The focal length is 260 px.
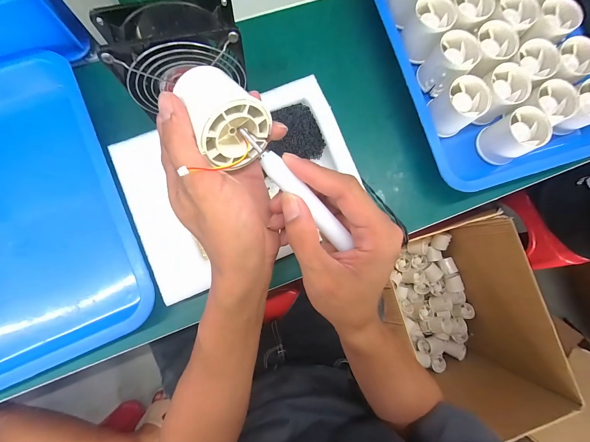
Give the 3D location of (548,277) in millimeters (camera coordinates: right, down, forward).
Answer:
(1153, 257, 1191)

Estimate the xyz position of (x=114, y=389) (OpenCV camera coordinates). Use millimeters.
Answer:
(-646, 602, 934)

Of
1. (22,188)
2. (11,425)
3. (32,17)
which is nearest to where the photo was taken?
(32,17)

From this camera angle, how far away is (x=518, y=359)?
0.787 m

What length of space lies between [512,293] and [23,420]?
1286 millimetres

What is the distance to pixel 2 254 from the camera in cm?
34.3

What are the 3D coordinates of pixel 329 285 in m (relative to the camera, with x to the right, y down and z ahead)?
(0.023, 0.044, 0.177)

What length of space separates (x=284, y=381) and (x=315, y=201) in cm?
33.3

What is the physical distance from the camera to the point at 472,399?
35.53 inches

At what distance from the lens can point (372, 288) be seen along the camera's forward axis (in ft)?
0.615

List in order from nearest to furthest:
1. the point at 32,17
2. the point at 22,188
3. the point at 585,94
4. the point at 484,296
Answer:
the point at 32,17 → the point at 585,94 → the point at 22,188 → the point at 484,296

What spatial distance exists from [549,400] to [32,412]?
1.344m

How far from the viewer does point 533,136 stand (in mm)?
314

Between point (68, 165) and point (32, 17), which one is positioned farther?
point (68, 165)

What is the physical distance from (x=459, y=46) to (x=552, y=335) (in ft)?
2.455

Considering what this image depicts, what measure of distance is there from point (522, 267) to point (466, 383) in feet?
1.706

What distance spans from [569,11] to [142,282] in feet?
1.999

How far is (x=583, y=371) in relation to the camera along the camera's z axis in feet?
2.608

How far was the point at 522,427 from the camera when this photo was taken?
0.798 metres

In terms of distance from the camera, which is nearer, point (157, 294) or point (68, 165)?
point (157, 294)

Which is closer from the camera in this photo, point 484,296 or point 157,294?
point 157,294

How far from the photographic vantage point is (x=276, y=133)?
0.191 meters

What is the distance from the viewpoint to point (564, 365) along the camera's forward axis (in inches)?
25.53
